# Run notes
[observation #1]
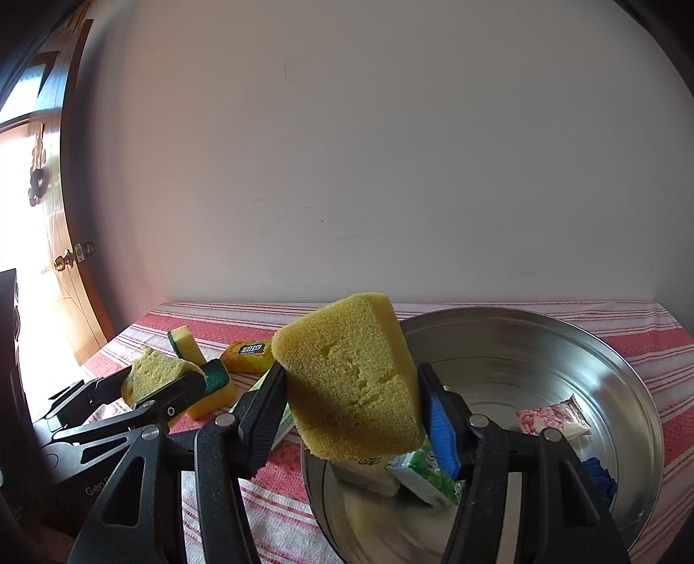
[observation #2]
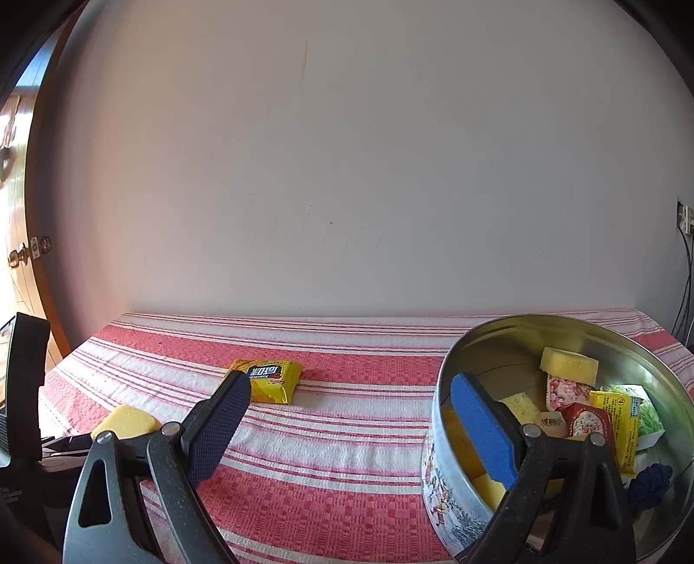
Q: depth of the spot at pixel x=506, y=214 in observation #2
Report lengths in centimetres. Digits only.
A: 32.3
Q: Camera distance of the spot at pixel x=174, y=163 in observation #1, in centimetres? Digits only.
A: 41.5
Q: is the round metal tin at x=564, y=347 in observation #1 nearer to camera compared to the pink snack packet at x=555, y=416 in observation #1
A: no
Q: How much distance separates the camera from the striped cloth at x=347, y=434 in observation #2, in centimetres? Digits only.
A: 19.6
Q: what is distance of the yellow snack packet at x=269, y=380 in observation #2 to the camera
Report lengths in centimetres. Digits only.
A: 23.1
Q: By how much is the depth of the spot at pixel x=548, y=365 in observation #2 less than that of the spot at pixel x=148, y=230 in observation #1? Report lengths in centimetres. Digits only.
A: 29.3
